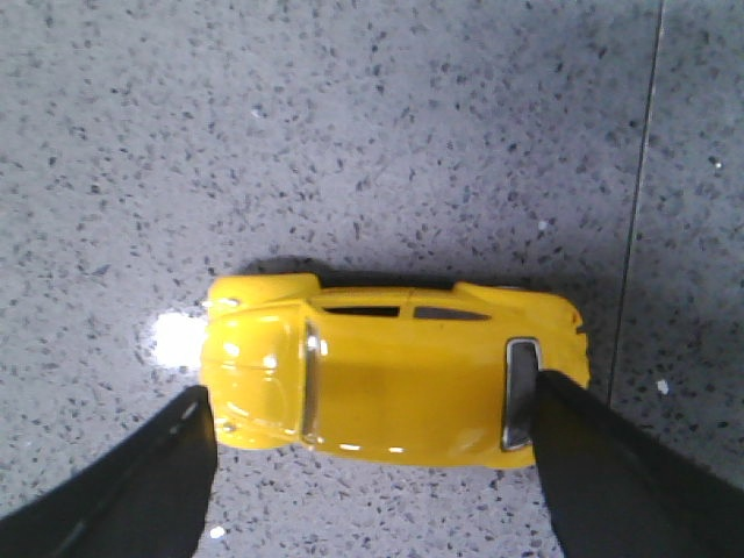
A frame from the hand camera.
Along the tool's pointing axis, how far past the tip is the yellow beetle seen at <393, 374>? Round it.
about 2 centimetres
